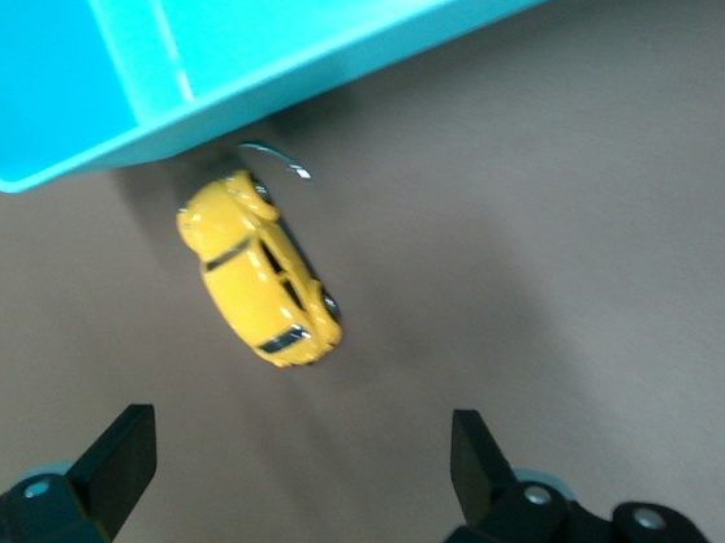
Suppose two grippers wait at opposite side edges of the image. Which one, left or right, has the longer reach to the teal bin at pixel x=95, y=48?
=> right
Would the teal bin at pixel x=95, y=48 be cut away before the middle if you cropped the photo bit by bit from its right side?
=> no
